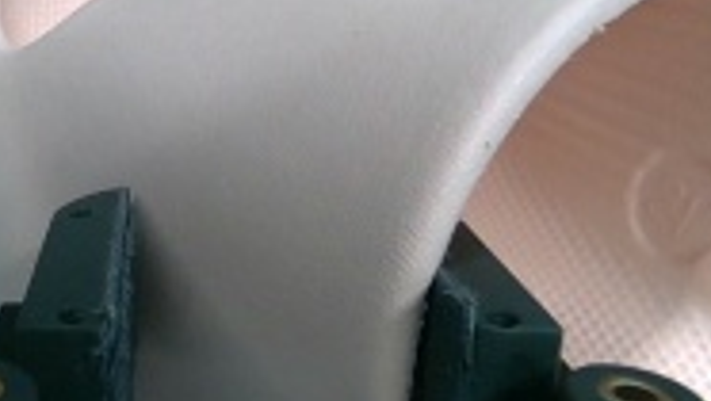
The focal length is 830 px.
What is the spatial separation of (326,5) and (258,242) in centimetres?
2.7

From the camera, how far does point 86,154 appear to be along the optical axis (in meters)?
0.102

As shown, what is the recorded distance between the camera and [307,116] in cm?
8.4

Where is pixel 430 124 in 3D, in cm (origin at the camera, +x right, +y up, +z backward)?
(0.6, 0.7, -7.8)

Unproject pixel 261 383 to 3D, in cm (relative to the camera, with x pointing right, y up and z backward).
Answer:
(-1.0, -1.9, -8.7)

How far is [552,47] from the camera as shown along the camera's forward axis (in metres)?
0.080

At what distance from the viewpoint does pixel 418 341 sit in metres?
0.082

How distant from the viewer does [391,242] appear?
0.077m

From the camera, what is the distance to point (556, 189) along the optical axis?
14.1 centimetres

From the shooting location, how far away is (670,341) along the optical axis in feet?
0.432

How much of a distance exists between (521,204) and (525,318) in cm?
7.2

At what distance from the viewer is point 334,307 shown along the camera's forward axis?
80 millimetres

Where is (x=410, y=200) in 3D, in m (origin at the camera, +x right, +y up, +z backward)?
(0.005, 0.000, -0.077)

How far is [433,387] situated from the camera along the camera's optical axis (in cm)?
7.9

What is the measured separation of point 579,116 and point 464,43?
0.199ft

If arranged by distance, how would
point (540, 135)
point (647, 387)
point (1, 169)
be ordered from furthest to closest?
point (540, 135) → point (1, 169) → point (647, 387)

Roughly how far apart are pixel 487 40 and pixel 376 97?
0.011 m

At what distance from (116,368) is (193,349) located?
1.8cm

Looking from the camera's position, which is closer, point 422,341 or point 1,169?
point 422,341

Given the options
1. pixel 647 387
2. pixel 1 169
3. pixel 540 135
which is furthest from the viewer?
pixel 540 135

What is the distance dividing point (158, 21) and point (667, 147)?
73 mm

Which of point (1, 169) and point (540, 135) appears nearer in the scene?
point (1, 169)
